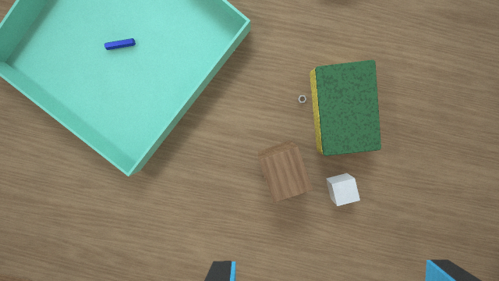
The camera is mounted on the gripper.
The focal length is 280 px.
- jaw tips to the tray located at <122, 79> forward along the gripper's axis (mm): 257
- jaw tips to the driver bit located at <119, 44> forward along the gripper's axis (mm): 248
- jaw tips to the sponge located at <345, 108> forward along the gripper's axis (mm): 214
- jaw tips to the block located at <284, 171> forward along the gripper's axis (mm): 183
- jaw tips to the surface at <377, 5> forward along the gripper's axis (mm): 251
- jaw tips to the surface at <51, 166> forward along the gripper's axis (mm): 262
